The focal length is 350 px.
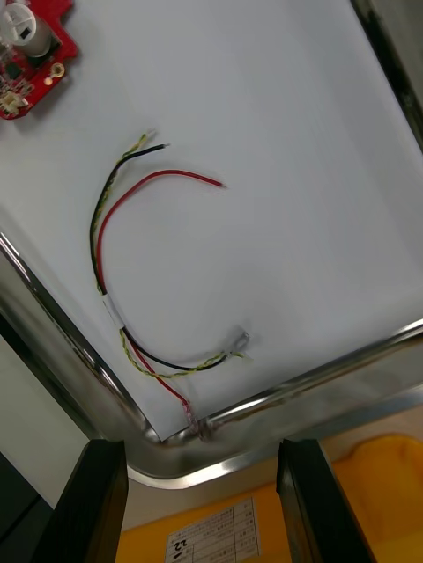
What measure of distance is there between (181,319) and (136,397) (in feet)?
0.22

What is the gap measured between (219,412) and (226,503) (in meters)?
0.08

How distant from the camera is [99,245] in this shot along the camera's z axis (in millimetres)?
198

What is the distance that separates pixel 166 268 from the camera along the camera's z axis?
0.645 ft

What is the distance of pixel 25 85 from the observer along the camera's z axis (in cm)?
16.5

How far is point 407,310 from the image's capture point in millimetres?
185

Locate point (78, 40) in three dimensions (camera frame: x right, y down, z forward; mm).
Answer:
(-60, -115, 164)

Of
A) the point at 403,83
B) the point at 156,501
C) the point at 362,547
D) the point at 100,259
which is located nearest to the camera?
the point at 362,547

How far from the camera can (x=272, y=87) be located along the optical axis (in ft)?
0.52

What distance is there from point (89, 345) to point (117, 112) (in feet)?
0.45

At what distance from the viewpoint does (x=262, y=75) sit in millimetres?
158

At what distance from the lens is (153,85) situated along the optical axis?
0.544 ft

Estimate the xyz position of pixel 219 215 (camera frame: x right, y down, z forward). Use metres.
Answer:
(0.008, -0.035, 0.183)

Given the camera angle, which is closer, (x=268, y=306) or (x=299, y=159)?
(x=299, y=159)

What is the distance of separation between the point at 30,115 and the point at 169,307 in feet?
0.41

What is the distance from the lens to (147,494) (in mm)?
268

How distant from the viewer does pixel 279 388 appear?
0.21m

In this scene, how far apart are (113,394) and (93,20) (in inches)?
8.06

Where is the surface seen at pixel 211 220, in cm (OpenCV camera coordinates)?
(0.4, -3.2, 18.4)

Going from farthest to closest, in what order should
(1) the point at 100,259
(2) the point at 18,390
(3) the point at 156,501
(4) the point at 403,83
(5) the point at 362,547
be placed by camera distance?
1. (3) the point at 156,501
2. (2) the point at 18,390
3. (1) the point at 100,259
4. (4) the point at 403,83
5. (5) the point at 362,547

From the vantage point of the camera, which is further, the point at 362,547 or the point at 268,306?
the point at 268,306

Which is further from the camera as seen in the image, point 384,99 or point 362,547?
point 384,99

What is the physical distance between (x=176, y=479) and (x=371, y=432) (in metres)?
0.13
